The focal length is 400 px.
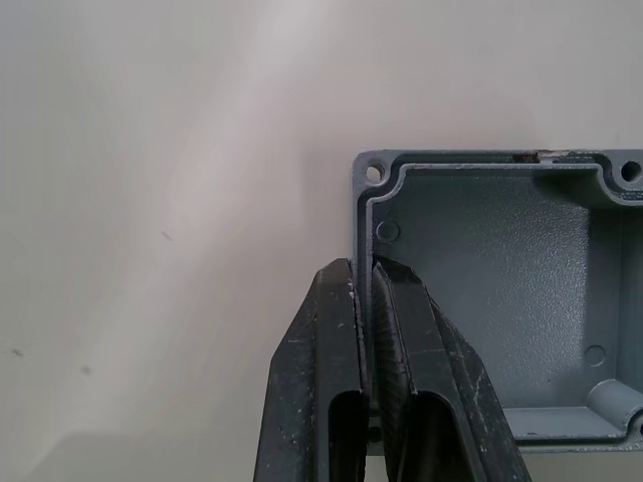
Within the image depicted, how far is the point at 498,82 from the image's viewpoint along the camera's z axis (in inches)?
4.20

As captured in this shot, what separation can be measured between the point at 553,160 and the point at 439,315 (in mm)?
43

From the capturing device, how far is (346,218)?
10.6 centimetres

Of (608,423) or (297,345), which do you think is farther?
(608,423)

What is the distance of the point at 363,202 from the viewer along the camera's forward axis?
8.7 centimetres

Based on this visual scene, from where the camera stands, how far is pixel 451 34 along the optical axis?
0.10 meters

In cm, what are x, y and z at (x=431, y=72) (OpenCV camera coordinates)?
(3.0, -4.6, 10.9)

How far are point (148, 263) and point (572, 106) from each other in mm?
125

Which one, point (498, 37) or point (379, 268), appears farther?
point (498, 37)

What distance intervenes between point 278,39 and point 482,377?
9.2cm

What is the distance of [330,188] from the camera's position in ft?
0.35

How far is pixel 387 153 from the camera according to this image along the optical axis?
0.276ft

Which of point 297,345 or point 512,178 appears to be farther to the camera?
point 512,178

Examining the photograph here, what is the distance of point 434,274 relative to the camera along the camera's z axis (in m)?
0.10

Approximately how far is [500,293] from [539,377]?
0.02m

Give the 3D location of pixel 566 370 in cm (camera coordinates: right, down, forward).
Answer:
(6.2, 3.3, 10.0)

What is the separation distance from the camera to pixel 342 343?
0.211 ft

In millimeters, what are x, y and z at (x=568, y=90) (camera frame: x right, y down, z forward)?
(69, -42, 110)

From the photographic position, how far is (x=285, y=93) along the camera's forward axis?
10.3cm
